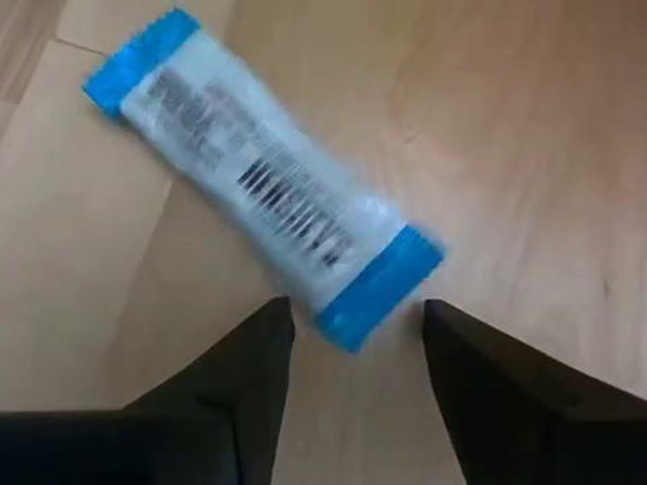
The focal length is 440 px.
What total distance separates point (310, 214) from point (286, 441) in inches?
2.20

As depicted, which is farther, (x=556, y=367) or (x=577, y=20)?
(x=577, y=20)

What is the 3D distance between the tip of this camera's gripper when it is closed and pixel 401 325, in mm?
12

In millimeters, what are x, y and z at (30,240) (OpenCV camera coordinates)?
(-74, -1, 108)

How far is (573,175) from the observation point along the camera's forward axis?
0.120 metres

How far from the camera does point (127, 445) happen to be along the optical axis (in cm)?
3.5

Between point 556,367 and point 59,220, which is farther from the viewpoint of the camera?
point 59,220

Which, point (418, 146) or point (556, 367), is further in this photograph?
point (418, 146)

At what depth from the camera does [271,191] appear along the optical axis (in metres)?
0.108

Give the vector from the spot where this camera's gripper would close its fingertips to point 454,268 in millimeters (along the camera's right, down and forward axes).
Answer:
(26, -13, 5)

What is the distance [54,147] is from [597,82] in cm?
14.9

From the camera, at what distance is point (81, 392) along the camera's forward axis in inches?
4.09

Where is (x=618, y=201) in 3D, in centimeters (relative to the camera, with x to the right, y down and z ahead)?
(8.0, -1.1, 11.9)

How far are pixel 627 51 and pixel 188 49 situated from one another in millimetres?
123

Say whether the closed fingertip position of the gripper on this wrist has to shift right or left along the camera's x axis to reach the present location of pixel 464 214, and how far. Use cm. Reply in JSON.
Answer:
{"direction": "right", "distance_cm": 2.9}

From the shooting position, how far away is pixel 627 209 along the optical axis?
11.9 centimetres

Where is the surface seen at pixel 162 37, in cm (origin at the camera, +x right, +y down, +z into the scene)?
(-4.2, -5.3, 11.1)

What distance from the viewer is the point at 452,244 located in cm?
11.5

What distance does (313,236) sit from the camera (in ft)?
0.352

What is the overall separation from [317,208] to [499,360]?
0.177 ft

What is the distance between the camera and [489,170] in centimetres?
11.8

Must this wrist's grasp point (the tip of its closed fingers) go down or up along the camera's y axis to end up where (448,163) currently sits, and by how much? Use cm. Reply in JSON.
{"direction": "up", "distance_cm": 4.1}

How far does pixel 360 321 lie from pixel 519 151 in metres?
0.064

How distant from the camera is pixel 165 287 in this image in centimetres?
10.9

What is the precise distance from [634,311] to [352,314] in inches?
2.97
